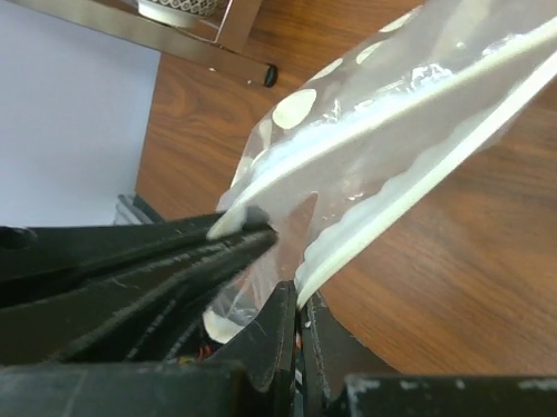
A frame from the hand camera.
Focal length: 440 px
* **point (231, 68) distance from lens:** 42 cm
* **distance from camera to point (135, 226):** 14 cm
* **farther object (point (218, 88) | point (108, 60)):** point (108, 60)
* **more remote of point (42, 31) and point (548, 291):** point (42, 31)
* **depth to point (273, 195):** 15 cm
